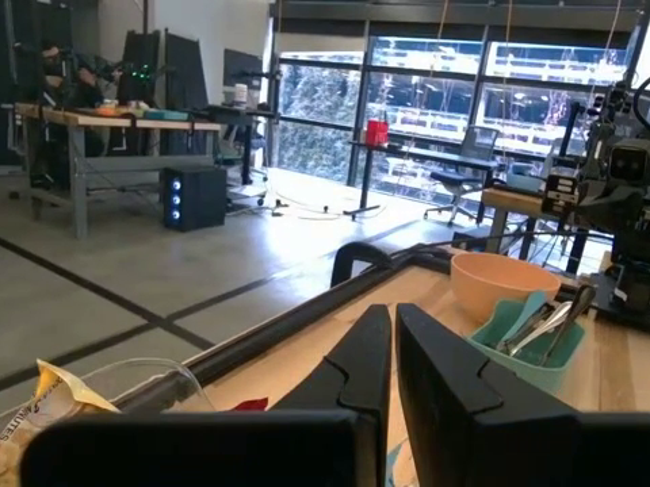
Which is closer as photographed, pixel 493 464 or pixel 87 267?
pixel 493 464

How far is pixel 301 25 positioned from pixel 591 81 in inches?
134.47

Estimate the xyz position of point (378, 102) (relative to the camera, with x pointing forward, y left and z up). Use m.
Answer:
(5.204, -0.647, 1.685)

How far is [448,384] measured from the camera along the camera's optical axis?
0.07 m

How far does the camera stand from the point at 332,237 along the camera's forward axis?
4139 millimetres

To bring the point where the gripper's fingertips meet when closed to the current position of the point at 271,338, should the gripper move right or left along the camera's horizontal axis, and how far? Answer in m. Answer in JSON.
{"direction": "left", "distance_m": 0.076}

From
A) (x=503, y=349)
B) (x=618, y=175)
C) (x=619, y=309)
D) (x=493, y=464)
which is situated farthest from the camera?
(x=619, y=309)

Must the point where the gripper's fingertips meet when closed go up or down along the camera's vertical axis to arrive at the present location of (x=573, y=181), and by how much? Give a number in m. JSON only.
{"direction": "up", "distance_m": 0.104}

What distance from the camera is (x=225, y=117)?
14.599ft

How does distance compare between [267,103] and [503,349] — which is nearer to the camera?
[503,349]

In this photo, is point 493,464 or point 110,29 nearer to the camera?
point 493,464

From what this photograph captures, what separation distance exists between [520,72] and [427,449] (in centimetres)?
511.0

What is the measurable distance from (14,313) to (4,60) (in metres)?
3.55

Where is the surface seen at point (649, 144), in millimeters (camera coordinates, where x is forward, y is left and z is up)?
(507, -399, 123)

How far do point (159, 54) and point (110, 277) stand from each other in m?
2.29

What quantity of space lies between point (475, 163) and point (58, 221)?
4.00 metres

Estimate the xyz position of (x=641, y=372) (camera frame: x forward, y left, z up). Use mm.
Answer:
(502, -387, -158)

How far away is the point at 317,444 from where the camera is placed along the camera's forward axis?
35mm

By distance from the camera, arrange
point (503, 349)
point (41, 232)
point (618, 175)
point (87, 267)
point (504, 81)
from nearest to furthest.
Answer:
point (503, 349) < point (618, 175) < point (87, 267) < point (41, 232) < point (504, 81)

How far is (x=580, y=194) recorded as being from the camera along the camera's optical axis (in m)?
0.55

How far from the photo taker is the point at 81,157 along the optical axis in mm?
3278

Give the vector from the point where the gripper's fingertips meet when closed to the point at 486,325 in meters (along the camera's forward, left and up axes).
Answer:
(0.394, -0.173, -0.076)

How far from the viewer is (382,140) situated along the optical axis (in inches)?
200.26

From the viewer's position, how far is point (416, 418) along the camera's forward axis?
84 millimetres

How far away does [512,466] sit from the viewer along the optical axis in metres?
0.04

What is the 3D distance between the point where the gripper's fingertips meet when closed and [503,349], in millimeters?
411

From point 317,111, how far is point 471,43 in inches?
78.73
